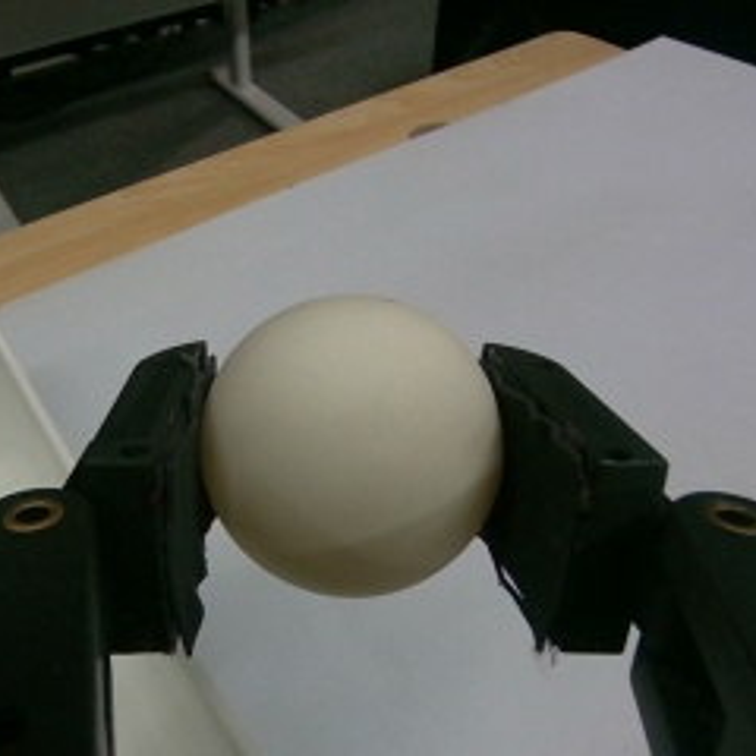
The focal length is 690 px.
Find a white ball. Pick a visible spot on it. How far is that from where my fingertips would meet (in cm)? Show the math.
Where the fingertips would meet: at (338, 424), depth ≈ 11.4 cm
White ball: at (351, 429), depth ≈ 8.0 cm
Ahead = object depth - fingertip depth = 8.0 - 11.4 = -3.4 cm
Right of the fingertips ≈ -0.1 cm
Down from the fingertips ≈ -0.1 cm
Distance = sqrt(ahead^2 + right^2 + down^2) = sqrt((-3.4)^2 + (-0.1)^2 + (-0.1)^2) = 3.4 cm
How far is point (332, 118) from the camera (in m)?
0.55
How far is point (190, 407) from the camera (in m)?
0.09
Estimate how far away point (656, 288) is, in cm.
37.3
